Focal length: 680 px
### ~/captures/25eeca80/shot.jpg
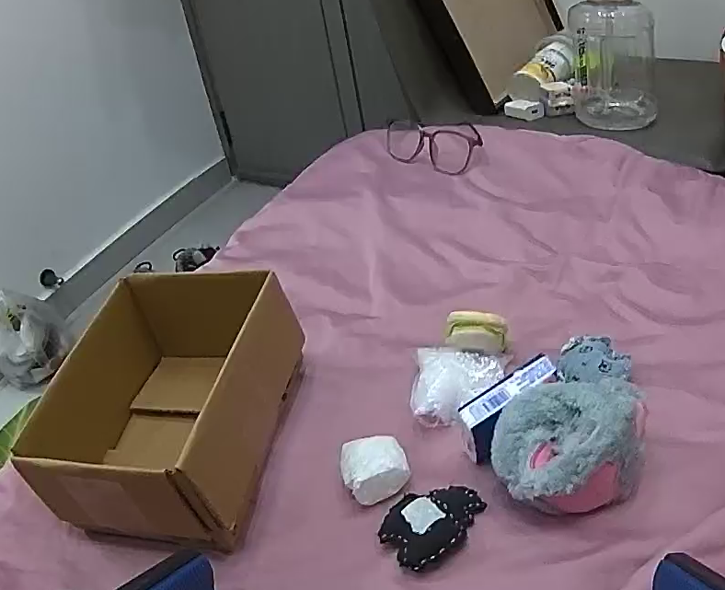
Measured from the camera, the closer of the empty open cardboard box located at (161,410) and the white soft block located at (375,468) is the white soft block.
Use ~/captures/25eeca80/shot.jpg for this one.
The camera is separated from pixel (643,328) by 53.3 centimetres.
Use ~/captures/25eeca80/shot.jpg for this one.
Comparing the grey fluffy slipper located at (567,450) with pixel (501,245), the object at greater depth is pixel (501,245).
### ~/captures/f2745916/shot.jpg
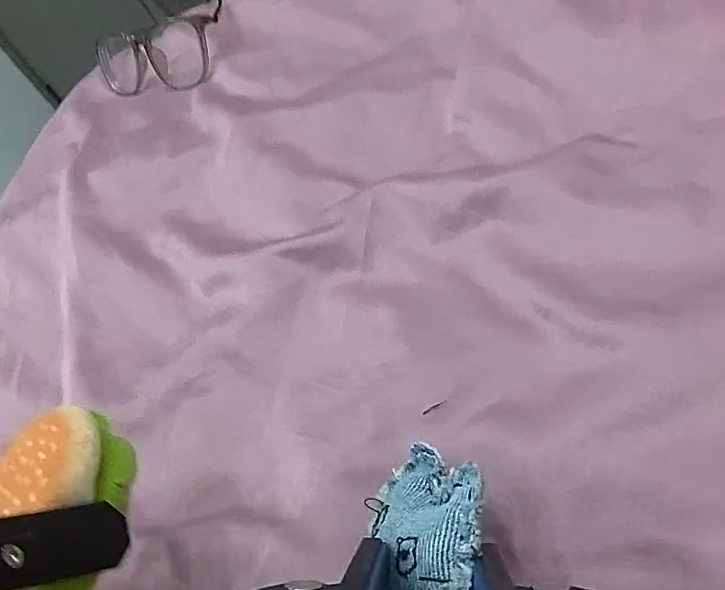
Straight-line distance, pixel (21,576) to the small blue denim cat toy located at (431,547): 8.7 centimetres.
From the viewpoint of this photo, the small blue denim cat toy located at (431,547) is 12.9 centimetres away.
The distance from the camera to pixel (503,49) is 30.7 centimetres.
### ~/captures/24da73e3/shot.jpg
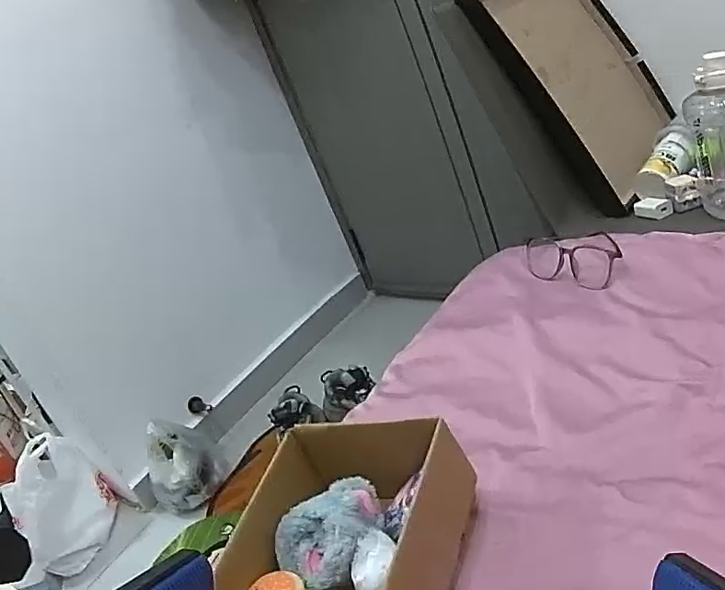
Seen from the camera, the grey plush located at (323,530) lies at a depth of 53.3 centimetres.
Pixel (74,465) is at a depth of 153.1 centimetres.
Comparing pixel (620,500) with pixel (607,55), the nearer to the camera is pixel (620,500).
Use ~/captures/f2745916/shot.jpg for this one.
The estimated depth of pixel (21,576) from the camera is 12.3 centimetres.
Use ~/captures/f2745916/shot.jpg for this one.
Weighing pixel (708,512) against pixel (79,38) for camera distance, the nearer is pixel (708,512).
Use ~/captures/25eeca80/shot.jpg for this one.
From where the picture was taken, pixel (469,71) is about 99.3 centimetres away.
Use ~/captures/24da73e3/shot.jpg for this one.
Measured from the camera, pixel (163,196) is 162.4 centimetres away.
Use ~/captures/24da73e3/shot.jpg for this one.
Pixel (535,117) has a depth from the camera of 99.6 centimetres.
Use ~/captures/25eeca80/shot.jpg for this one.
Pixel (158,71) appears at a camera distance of 172.6 centimetres.
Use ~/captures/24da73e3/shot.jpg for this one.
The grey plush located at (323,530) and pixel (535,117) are 71.5 centimetres apart.
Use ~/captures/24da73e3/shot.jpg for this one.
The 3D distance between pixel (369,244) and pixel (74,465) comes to 102.1 centimetres.
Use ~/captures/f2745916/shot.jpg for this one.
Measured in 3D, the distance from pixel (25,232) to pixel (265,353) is 26.1 centimetres.
